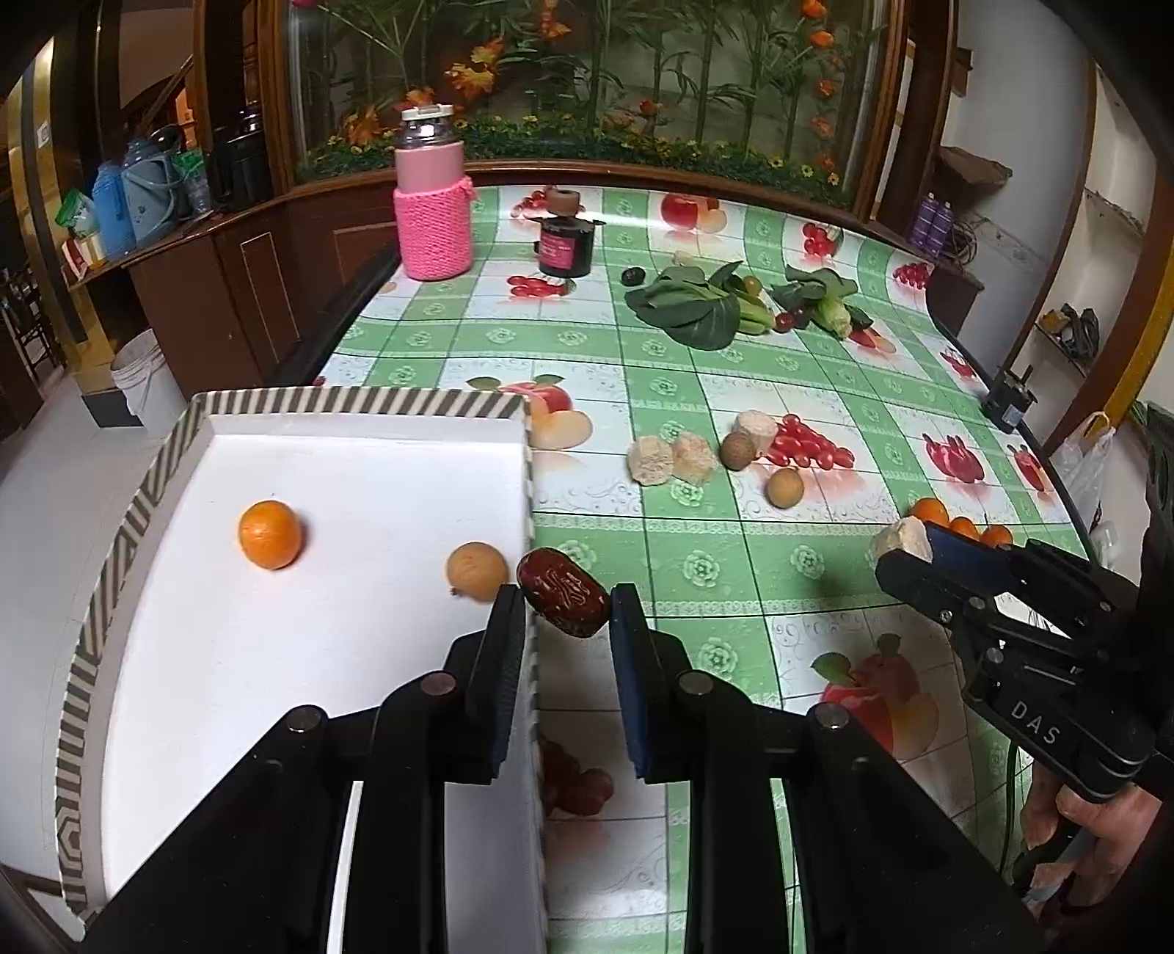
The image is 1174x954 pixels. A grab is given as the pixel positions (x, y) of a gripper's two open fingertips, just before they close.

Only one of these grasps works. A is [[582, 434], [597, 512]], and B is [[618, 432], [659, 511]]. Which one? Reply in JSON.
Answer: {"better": "B", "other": "misses"}

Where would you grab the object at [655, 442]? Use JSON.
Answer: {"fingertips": [[638, 432], [662, 508]]}

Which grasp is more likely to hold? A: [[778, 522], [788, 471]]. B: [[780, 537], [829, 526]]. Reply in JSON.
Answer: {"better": "A", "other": "misses"}

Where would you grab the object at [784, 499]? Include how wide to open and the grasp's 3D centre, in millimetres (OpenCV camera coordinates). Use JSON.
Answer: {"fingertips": [[751, 518], [814, 481]], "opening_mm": 64, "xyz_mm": [135, 11, 254]}

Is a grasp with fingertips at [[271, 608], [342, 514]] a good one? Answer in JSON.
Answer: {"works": false, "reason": "slips"}

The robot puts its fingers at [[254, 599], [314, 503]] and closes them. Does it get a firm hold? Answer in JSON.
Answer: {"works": true}

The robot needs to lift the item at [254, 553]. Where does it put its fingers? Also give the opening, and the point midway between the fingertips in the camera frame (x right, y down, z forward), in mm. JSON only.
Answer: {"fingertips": [[218, 574], [341, 525]], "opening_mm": 76, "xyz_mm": [-146, 35, 195]}

